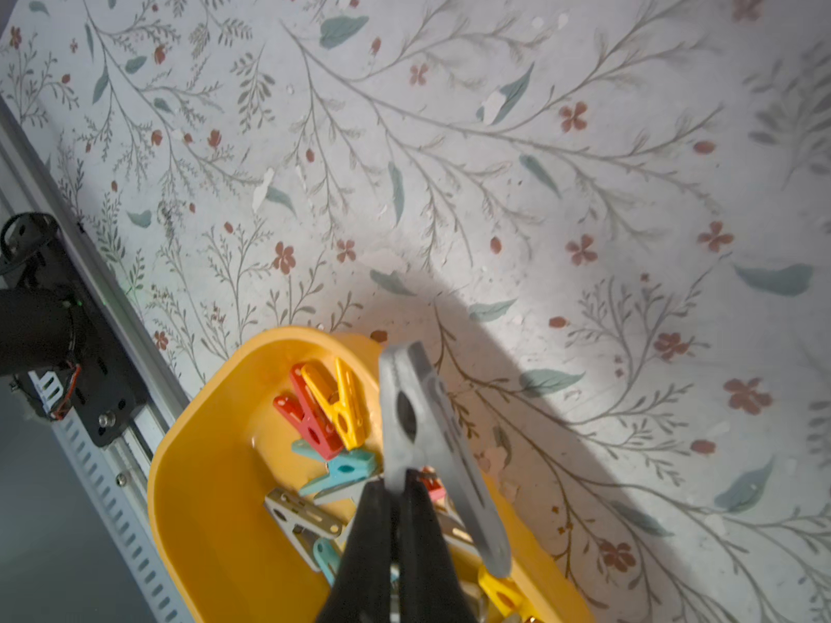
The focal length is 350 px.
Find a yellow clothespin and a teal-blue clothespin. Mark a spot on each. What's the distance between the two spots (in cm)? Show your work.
Yellow clothespin: at (337, 401), depth ≈ 21.6 cm
Teal-blue clothespin: at (354, 465), depth ≈ 20.7 cm
Offset in the image plane ≈ 3.6 cm
Depth offset = 21.6 - 20.7 = 0.9 cm
Straight-line distance = √(offset in the image plane² + depth offset²) = √(3.6² + 0.9²) = 3.7 cm
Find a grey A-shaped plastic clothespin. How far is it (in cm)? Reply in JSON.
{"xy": [431, 431], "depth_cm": 8.7}
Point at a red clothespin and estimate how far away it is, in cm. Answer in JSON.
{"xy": [299, 409], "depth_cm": 23.0}
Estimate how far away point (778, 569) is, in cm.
15.9
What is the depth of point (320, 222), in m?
0.227
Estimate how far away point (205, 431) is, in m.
0.203
